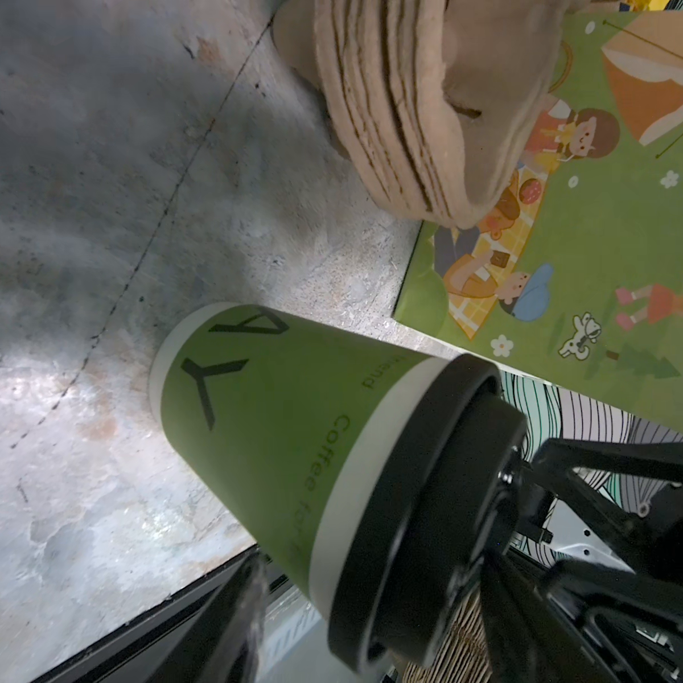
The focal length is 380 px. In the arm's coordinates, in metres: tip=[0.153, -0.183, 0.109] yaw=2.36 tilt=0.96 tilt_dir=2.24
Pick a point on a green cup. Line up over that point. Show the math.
Green cup: pixel (263, 426)
Where the gripper would land: (213, 456)
Gap right in the picture ≈ 0.004 m
Gap up in the picture ≈ 0.020 m
Picture right, in the arm's axes = (cos(yaw), sin(yaw)) = (cos(2.36), sin(2.36)) = (-0.710, 0.704)
Picture up, in the arm's axes = (-sin(yaw), cos(yaw)) = (-0.704, -0.710)
Move = gap right × picture right + gap up × picture up = 0.004 × (-0.710, 0.704) + 0.020 × (-0.704, -0.710) = (-0.017, -0.011) m
Target = tip + move = (0.153, -0.183) + (-0.017, -0.011) = (0.136, -0.194) m
Length of the move = √((-0.017)² + (-0.011)²) = 0.02025 m
Lined up already (within 0.02 m)? 0.02025 ≥ 0.02, so no
